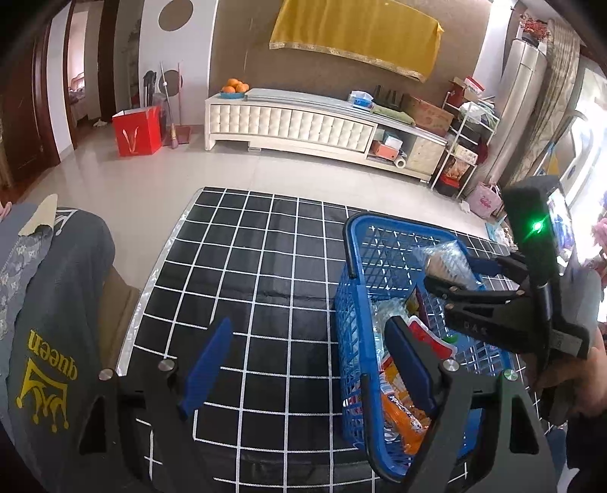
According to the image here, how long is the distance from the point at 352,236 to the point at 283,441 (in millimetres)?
231

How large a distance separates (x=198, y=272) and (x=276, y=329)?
0.458 feet

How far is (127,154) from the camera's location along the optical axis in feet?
4.12

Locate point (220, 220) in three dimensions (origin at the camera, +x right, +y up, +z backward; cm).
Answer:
(-15.1, 5.8, -38.3)

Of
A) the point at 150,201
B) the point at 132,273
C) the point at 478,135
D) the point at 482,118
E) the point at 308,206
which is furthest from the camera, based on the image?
the point at 478,135

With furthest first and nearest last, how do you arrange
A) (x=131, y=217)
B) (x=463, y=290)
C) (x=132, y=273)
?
(x=131, y=217)
(x=132, y=273)
(x=463, y=290)

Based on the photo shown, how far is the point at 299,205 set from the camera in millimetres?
449

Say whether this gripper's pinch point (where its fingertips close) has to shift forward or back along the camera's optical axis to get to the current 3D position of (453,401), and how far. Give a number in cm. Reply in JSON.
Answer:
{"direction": "back", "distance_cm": 8.0}

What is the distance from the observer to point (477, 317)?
119 mm

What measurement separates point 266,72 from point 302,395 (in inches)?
72.99

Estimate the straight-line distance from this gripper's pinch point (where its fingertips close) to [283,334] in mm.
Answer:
162

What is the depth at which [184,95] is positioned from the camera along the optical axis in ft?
4.36

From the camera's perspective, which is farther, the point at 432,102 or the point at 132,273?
the point at 432,102

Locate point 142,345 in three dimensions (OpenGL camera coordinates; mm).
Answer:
(-204, -113, -220)

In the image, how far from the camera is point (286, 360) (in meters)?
0.25

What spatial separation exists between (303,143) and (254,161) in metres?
0.34

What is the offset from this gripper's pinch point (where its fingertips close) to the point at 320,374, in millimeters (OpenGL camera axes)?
(16, -107, -119)

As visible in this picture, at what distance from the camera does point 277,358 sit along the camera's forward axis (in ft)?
0.83

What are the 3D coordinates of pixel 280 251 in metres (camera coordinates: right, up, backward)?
(-0.041, 0.004, -0.362)

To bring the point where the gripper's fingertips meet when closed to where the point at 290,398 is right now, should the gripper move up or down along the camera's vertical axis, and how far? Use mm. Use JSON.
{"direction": "down", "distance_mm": 126}

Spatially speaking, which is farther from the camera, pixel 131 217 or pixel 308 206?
pixel 131 217

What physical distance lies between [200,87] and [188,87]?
3.99 inches

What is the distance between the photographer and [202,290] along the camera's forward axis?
0.29 m

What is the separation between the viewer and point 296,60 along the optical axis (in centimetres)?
122.0

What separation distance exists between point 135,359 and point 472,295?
1.164 ft

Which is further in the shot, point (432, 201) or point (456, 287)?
point (432, 201)

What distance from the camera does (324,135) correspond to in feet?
4.54
